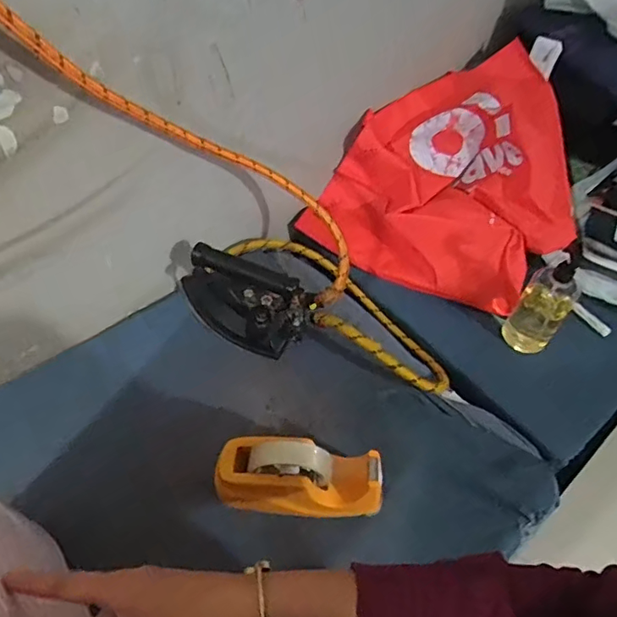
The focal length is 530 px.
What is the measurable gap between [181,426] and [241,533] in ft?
0.565

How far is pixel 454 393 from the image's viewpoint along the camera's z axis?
807 mm

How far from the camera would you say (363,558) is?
66.5 centimetres

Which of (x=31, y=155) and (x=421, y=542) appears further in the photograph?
(x=421, y=542)

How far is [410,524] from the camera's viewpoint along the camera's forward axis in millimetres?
672

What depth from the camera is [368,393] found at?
2.476 ft

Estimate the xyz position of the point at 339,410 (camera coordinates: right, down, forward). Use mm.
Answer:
(44, 144, 745)

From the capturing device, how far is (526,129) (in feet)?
2.968

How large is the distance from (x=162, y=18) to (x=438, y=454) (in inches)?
24.00

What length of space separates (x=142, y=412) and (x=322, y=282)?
36.7 cm

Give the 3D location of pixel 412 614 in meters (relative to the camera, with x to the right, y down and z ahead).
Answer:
(0.063, 0.185, 0.318)

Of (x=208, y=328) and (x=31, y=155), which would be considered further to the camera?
(x=208, y=328)

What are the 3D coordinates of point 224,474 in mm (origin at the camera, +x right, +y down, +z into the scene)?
(-98, 194, 620)

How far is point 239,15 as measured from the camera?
62.1 cm

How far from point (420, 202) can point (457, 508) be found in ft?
1.668

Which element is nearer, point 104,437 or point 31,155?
point 31,155

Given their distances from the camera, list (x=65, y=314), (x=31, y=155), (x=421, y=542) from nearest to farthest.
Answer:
(x=31, y=155), (x=421, y=542), (x=65, y=314)

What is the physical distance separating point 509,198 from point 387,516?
585mm

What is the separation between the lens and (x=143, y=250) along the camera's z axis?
0.764m

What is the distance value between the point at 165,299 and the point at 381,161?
43.4 cm

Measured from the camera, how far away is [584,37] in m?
0.939

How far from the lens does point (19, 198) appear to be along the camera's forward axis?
57.7cm

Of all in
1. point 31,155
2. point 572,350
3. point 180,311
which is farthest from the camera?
point 572,350
